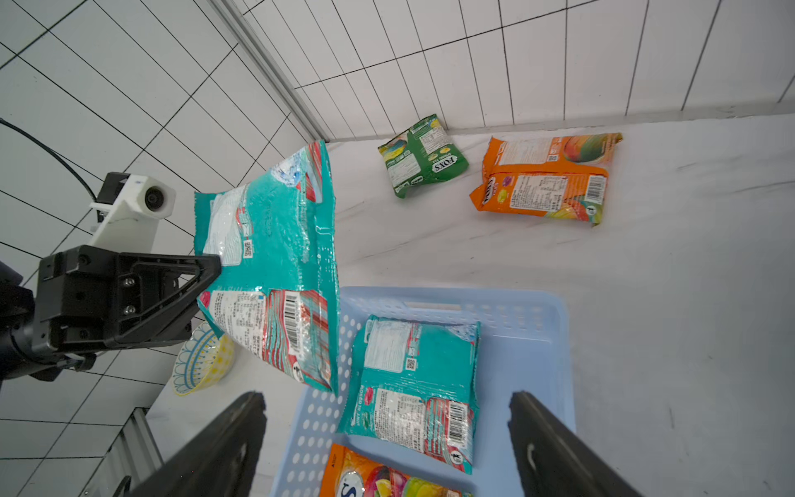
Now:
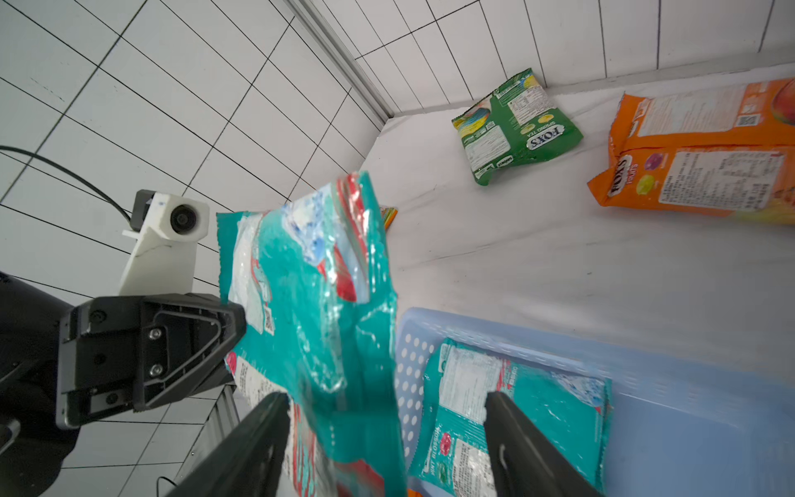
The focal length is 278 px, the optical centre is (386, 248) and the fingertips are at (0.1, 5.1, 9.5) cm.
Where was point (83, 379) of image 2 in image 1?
[67, 308]
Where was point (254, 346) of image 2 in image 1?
[230, 277]
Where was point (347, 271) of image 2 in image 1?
[311, 185]
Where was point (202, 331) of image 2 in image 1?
[168, 287]
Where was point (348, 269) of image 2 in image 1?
[312, 184]
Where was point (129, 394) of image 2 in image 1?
[99, 333]
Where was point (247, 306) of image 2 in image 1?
[225, 251]
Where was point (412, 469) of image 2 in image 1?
[341, 427]
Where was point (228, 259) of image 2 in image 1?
[204, 226]
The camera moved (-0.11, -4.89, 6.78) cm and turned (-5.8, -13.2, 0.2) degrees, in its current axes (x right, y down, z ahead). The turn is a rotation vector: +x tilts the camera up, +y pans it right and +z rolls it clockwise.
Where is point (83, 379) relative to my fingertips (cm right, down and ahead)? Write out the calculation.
Same point in image 1: (67, 308)
Lens distortion: small
With the camera's turn undone = (67, 308) rotated by (5.8, 13.2, -0.2) degrees = (189, 271)
Shift in y = 271 - 379 = -108 px
Pixels from centre = 271 - 248 = 23 px
Depth = (focal length * move down - pixels from centre * move ahead) / shift = (278 * (-4.89) - 23 * 6.78) / (-108) = (-1359.42 - 155.94) / (-108) = -1515.36 / (-108) = 14.0 cm
Right of the camera ~ -15.3 cm
Down from the camera ~ 6.2 cm
From the fingertips = (right, down, depth) - fingertips = (-15.3, 6.2, 14.0) - (0.1, 5.1, 9.5) = (-15.4, 1.1, 4.5) cm
Would the fingertips close on that exact spot? no
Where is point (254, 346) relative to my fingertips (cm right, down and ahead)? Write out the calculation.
Same point in image 1: (230, 277)
Lens distortion: small
With the camera's turn undone = (230, 277) rotated by (5.8, 13.2, -0.2) degrees = (306, 248)
Shift in y = 248 - 346 = -98 px
Pixels from centre = 248 - 248 = 0 px
Depth = (focal length * move down - pixels from centre * move ahead) / shift = (278 * (-4.89) - 0 * 6.78) / (-98) = (-1359.42 - 0) / (-98) = -1359.42 / (-98) = 13.9 cm
Right of the camera ~ -6.6 cm
Down from the camera ~ 4.6 cm
From the fingertips = (right, down, depth) - fingertips = (-6.6, 4.6, 13.9) - (0.1, 5.1, 9.5) = (-6.7, -0.5, 4.4) cm
Would the fingertips close on that exact spot? no
